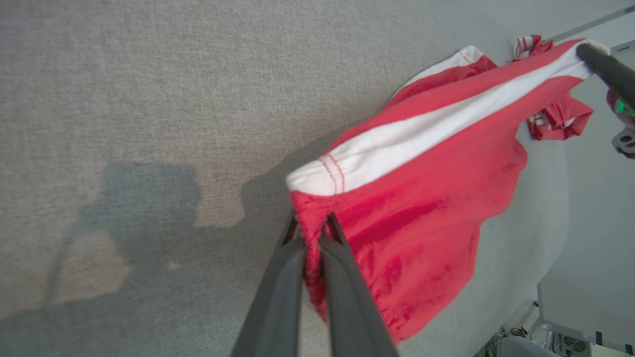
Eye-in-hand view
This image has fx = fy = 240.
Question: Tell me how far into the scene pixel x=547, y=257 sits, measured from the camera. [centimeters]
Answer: 45.3 cm

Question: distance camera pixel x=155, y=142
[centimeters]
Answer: 13.4 cm

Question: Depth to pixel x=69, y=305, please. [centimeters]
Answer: 11.0 cm

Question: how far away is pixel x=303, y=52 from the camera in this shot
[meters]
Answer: 0.188 m

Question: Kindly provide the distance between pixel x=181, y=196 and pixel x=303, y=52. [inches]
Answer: 5.3 in

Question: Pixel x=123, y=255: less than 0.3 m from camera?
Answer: yes

